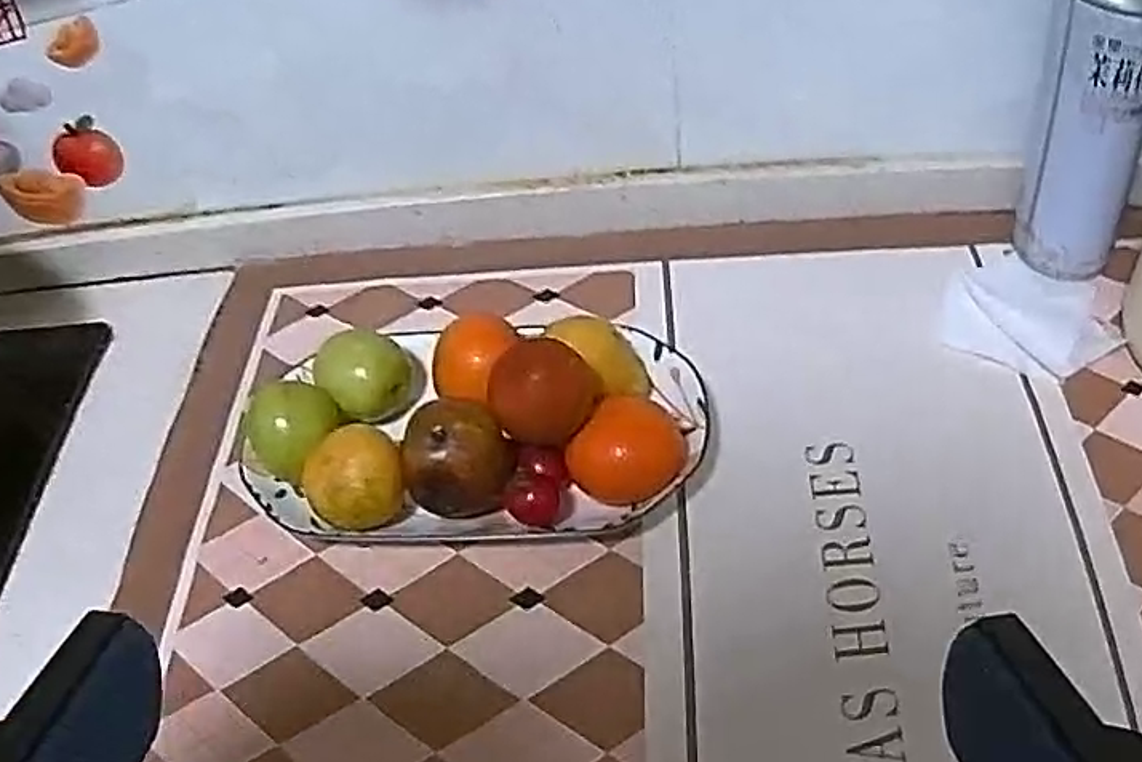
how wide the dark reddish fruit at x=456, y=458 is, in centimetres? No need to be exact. 6 centimetres
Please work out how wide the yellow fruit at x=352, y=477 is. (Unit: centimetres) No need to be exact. 5 centimetres
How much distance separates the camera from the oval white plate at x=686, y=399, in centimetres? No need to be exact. 57 centimetres
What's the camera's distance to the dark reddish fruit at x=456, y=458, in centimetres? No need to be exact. 50 centimetres
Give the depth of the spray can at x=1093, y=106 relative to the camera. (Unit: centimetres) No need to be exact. 54 centimetres
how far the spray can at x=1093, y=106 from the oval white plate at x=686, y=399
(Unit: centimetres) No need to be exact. 32 centimetres
